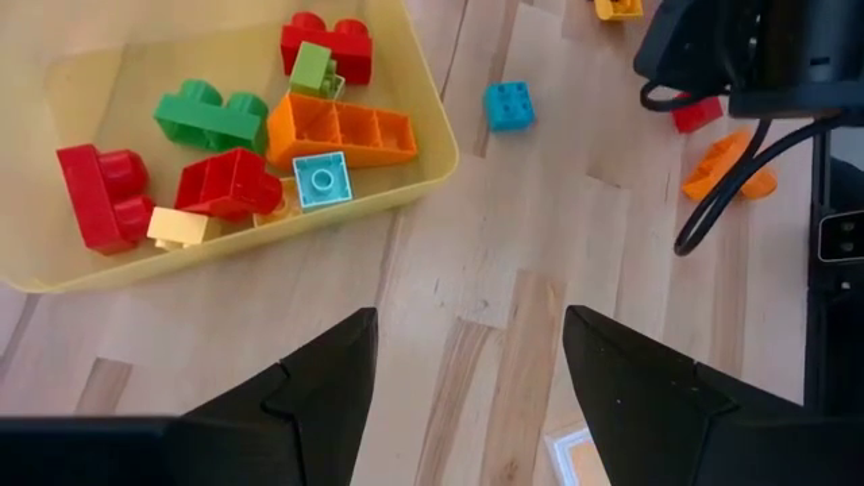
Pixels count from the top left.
<question>Give me the range from the camera to the little red block at (x=230, y=189). I need it in cm. Round it.</question>
<answer>26 centimetres</answer>
<question>In the real world, how wide is the small blue block at (x=508, y=107) (cm)? Round it.</question>
<answer>4 centimetres</answer>
<question>Please work out how wide the little red block at (x=230, y=189) is. I need it in cm. Round it.</question>
<answer>7 centimetres</answer>
<question>Where along the depth axis is the small blue block at (x=508, y=107), counting from the camera (cm)? Round it.</question>
<answer>34 centimetres</answer>
